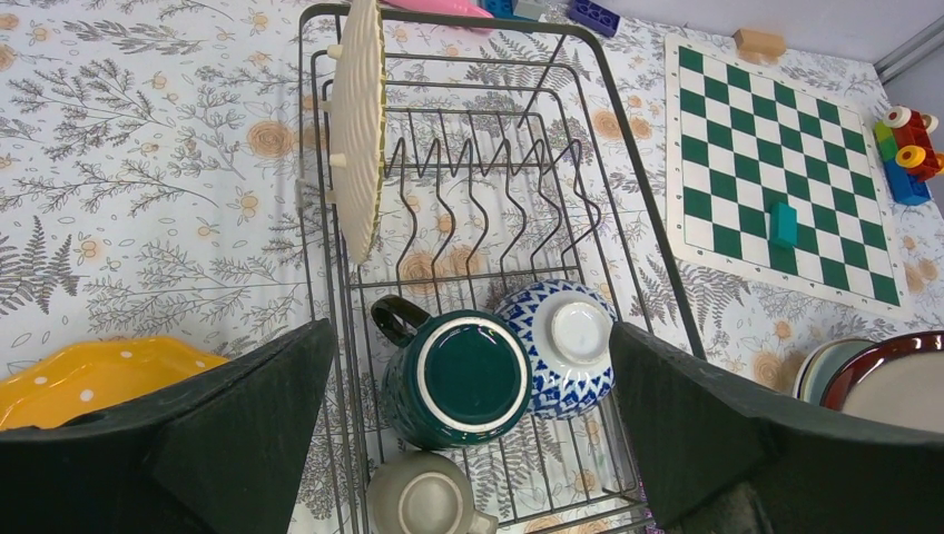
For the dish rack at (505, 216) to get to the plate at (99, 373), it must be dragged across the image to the left.
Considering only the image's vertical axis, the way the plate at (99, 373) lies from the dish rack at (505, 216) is down.
